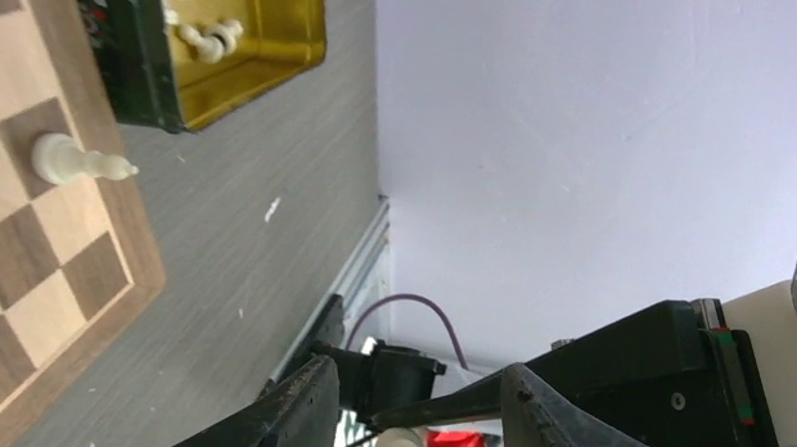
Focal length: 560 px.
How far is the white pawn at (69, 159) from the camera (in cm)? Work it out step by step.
True size ≈ 3.4 cm
Opposite edges: (32, 159), (126, 159)
Size in pixels = 126 - 32 = 94 px
Distance = focal length * true size / size in pixels = 560 * 3.4 / 94 = 20.3 cm
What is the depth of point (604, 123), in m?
0.66
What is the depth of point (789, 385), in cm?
16.0
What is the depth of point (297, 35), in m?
0.38
